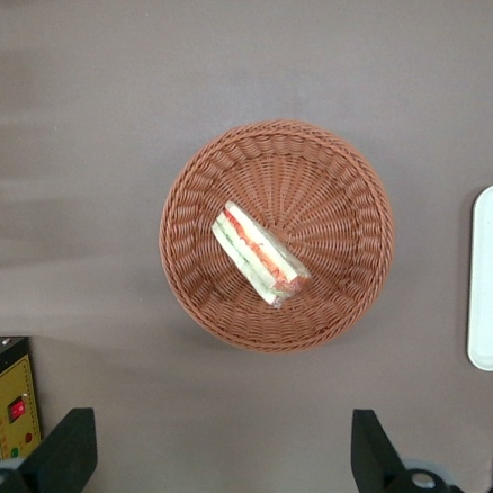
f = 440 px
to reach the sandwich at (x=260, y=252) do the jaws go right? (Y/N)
Y
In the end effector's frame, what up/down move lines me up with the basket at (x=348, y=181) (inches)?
up: 4 in
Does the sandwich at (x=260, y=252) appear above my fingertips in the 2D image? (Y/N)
Y
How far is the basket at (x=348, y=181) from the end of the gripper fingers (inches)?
17 in
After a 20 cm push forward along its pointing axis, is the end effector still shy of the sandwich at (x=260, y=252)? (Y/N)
Y
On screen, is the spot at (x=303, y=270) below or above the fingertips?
above
